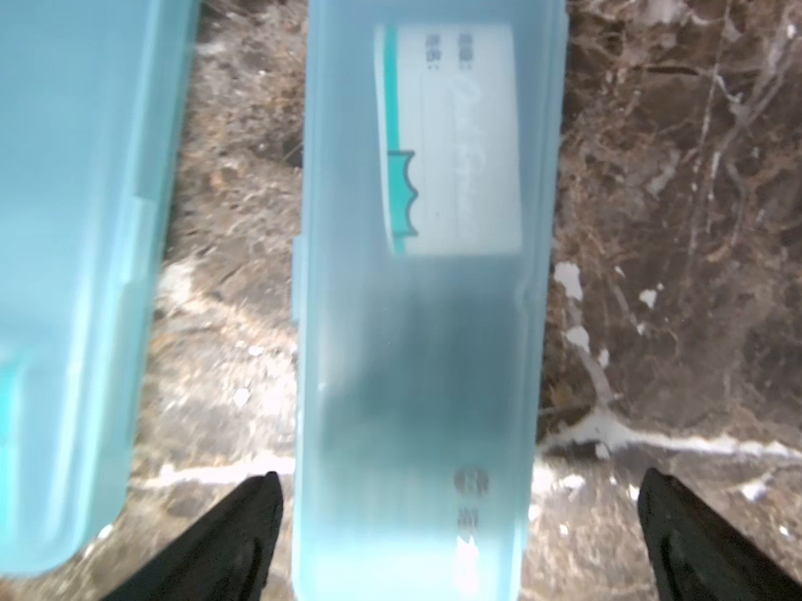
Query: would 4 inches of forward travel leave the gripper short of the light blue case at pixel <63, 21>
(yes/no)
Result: No
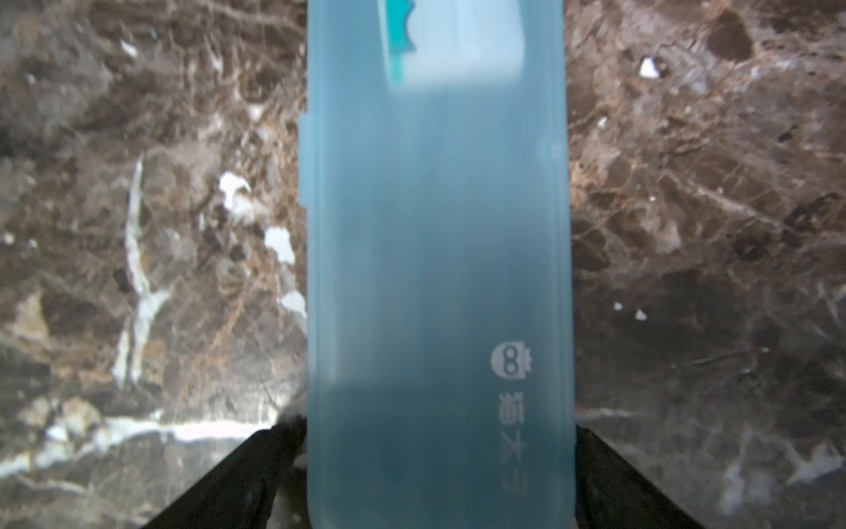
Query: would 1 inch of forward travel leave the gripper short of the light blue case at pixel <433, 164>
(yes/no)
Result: Yes
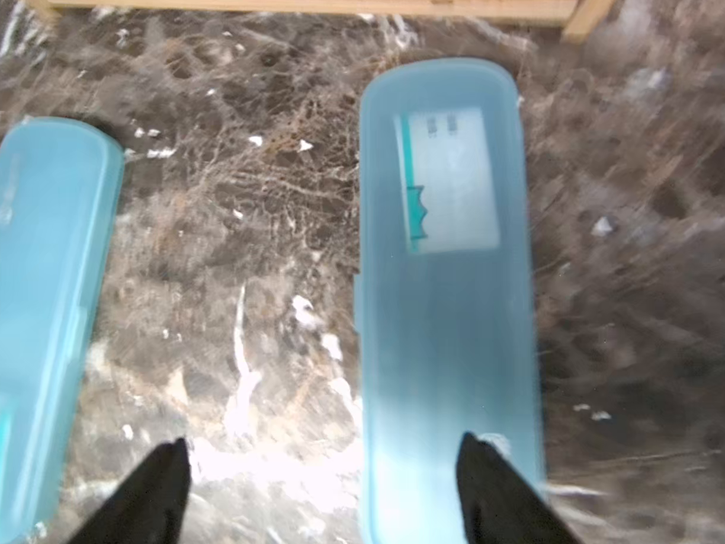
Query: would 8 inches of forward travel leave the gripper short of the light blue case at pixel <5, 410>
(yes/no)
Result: No
